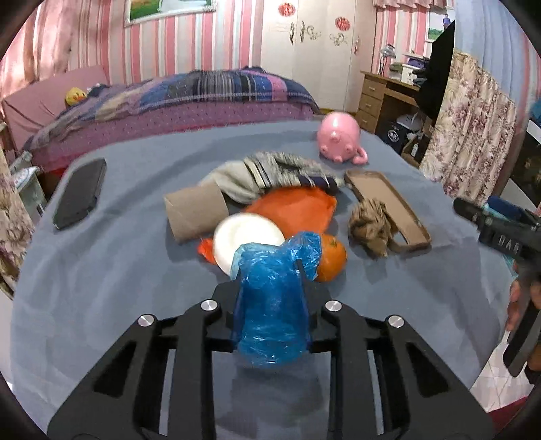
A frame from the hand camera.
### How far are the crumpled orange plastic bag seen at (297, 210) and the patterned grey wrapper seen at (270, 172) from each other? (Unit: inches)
Straight-line distance, the crumpled orange plastic bag seen at (297, 210) to the patterned grey wrapper seen at (270, 172): 2.0 inches.

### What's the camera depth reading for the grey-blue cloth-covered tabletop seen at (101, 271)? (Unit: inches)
The grey-blue cloth-covered tabletop seen at (101, 271) sits 5.8 inches from the camera.

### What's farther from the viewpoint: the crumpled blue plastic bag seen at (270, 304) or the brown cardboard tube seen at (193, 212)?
Between the crumpled blue plastic bag seen at (270, 304) and the brown cardboard tube seen at (193, 212), the object deeper in the scene is the brown cardboard tube.

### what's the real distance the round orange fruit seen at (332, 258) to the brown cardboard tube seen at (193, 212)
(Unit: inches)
The brown cardboard tube seen at (193, 212) lies at a distance from the round orange fruit seen at (332, 258) of about 4.9 inches.

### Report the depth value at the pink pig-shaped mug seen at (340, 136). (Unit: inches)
The pink pig-shaped mug seen at (340, 136) is at a depth of 11.8 inches.

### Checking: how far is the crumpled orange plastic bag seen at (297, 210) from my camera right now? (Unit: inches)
The distance from the camera to the crumpled orange plastic bag seen at (297, 210) is 8.0 inches.

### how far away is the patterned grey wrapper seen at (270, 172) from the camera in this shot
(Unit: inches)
The patterned grey wrapper seen at (270, 172) sits 8.5 inches from the camera.

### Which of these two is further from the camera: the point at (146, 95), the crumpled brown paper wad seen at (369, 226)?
Ranking the point at (146, 95) and the crumpled brown paper wad seen at (369, 226) by depth, the farther comes out as the point at (146, 95).

